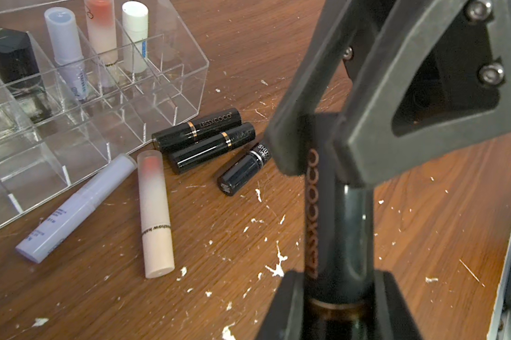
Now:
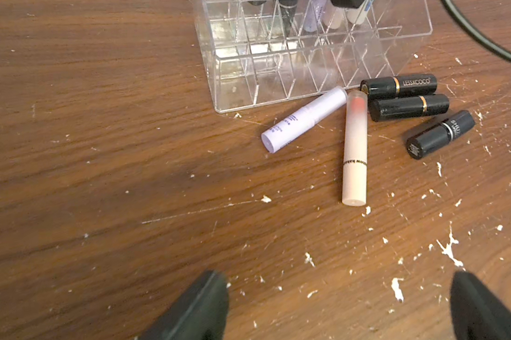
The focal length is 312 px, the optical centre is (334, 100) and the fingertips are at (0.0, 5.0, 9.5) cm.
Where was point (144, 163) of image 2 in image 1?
out of view
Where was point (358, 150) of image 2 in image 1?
[157, 214]
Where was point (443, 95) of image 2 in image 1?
[249, 122]
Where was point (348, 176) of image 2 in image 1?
[149, 247]
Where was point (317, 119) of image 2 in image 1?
[98, 200]
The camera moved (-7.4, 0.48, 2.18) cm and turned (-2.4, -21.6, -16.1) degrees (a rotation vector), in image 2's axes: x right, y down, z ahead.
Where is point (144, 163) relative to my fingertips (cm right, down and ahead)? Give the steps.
In image 1: out of view, so can't triangulate
Depth by eye ≈ 21.7 cm
Right of the camera ≈ -13.2 cm
Down from the camera ≈ 4.0 cm
Offset = (right, down, depth) - fingertips = (-13.2, 4.0, 21.7) - (0.0, 5.0, 9.5) = (-13.2, -1.0, 12.2) cm
Would closing now pinch that exact spot? no
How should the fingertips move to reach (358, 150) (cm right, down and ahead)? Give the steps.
In image 1: (157, 214)
Lens distortion: small
Without the rotation = (157, 214) rotated by (2.4, 21.6, 16.1) degrees = (272, 155)
Disparity in x = 272 - 358 = -86 px
Pixels from centre = 272 - 334 = -62 px
Depth = (focal length × move right - pixels from centre × move ahead) / disparity = (312 × (-7.4) - (-62) × 2.18) / (-86) = (-2308.8 - (-135.16)) / (-86) = -2173.64 / (-86) = 25.3 cm
Right of the camera ≈ 1.9 cm
Down from the camera ≈ 3.8 cm
Offset = (right, down, depth) - fingertips = (1.9, 3.8, 25.3) - (0.0, 5.0, 9.5) = (1.9, -1.2, 15.8) cm
Would closing now pinch that exact spot? no
